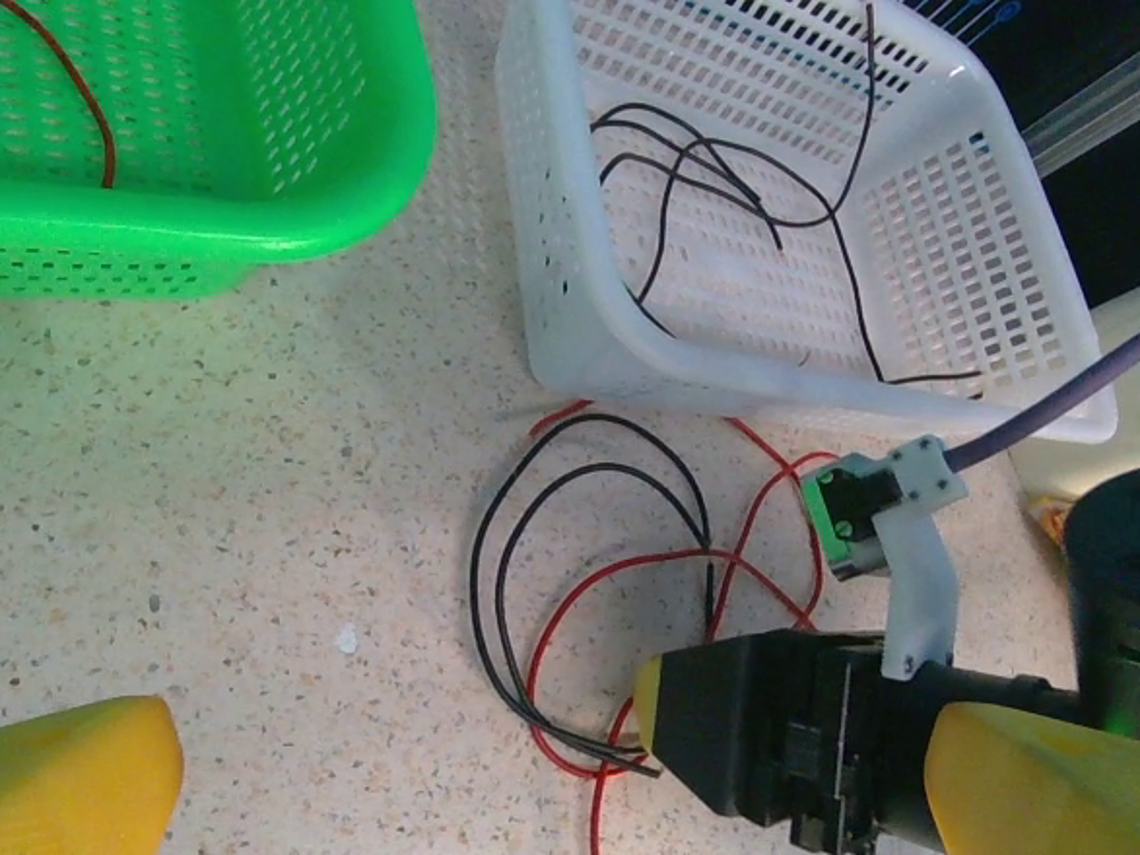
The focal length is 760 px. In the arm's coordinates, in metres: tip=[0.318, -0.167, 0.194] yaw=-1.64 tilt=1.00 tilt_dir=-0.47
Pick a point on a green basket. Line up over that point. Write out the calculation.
Green basket: pixel (274, 121)
Where the gripper would land: (248, 771)
Gap right in the image ~ -0.034 m (measured in the arm's xy plane; from this camera angle, the point appears right of the landing spot)
Gap up in the image ~ 0.227 m
Image right, in the arm's axes = (cos(yaw), sin(yaw)) = (cos(-1.64), sin(-1.64)) = (-0.069, -0.998)
Image up, in the arm's axes = (-sin(yaw), cos(yaw)) = (0.998, -0.069)
Move = gap right * image right + gap up * image up = -0.034 * (-0.069, -0.998) + 0.227 * (0.998, -0.069) = (0.229, 0.018) m
Goal = tip + move = (0.318, -0.167) + (0.229, 0.018) = (0.547, -0.149) m
Distance to move = sqrt(0.229**2 + 0.018**2) = 0.230 m
Lined up already (within 0.02 m)? 0.230 >= 0.02, so no
